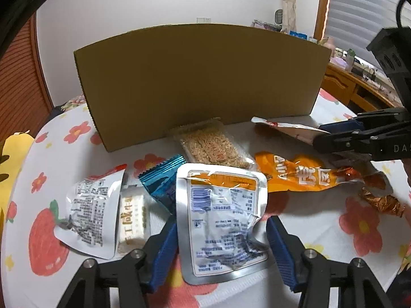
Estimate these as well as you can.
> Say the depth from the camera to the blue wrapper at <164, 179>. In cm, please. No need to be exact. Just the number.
12
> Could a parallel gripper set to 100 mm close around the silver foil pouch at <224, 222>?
Yes
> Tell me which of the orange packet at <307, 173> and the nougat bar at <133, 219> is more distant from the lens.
orange packet
